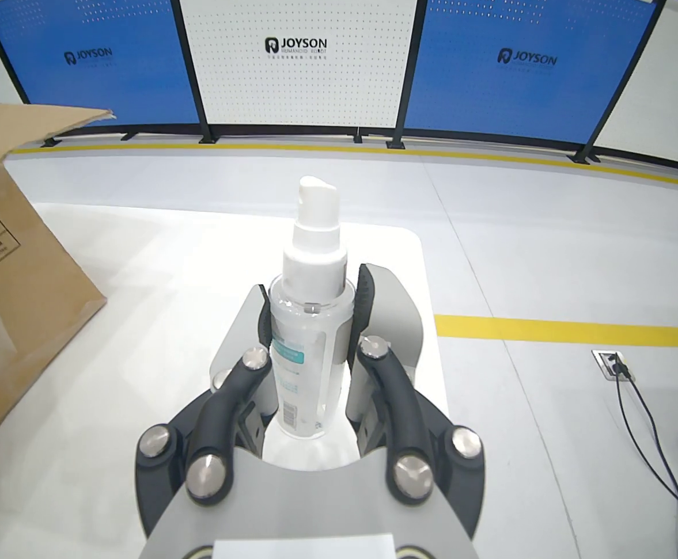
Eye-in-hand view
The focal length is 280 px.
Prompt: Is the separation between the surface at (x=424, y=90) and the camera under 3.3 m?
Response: yes

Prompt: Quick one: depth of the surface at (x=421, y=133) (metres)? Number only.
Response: 2.12

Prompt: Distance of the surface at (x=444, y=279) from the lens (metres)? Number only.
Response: 1.21

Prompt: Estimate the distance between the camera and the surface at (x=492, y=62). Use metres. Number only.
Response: 1.77

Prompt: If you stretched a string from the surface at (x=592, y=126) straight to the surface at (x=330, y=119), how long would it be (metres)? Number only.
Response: 1.97

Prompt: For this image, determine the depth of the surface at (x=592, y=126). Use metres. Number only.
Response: 2.01

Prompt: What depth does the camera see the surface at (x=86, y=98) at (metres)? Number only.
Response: 1.87

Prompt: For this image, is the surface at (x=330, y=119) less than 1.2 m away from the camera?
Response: no

